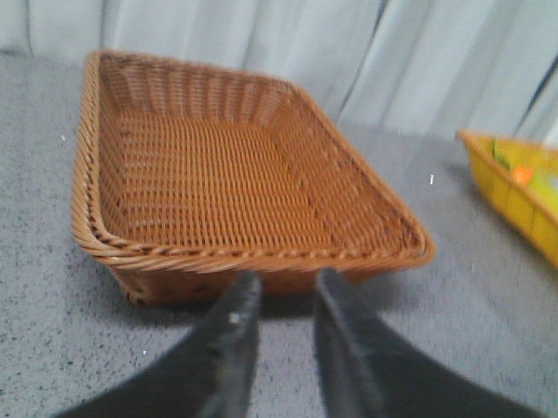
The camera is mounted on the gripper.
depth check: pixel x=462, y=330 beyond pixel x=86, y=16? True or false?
false
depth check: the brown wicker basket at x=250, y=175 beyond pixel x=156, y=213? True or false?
true
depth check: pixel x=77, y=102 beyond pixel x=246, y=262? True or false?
true
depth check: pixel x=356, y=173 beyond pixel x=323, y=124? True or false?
false
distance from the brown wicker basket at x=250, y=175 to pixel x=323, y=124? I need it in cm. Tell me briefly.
Roughly 9.9 centimetres in a straight line.
